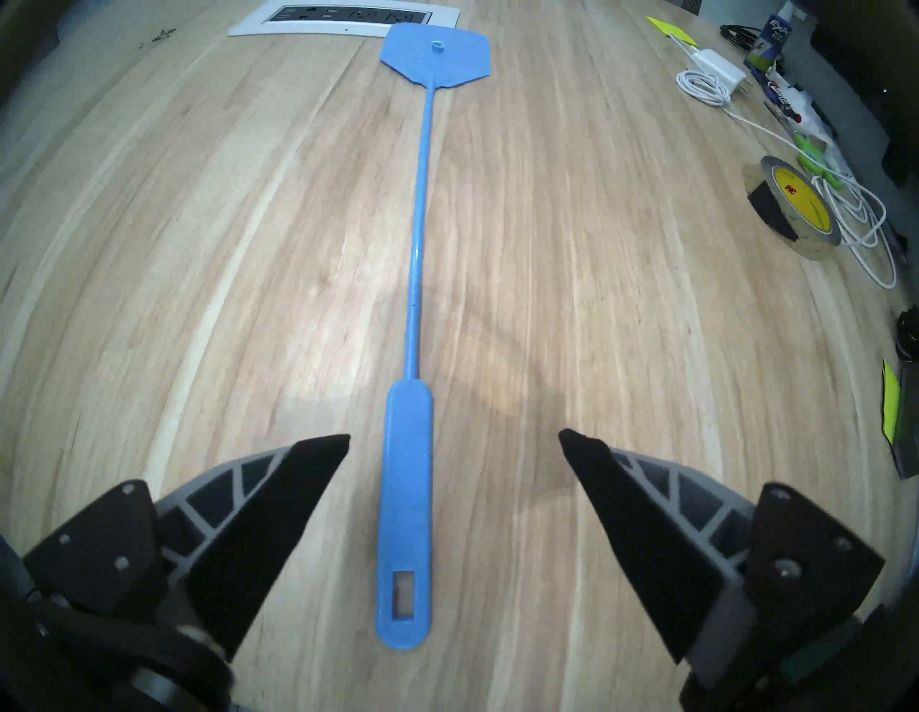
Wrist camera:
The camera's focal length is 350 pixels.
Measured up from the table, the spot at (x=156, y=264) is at 0.0 centimetres.
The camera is 16.7 centimetres above the table.
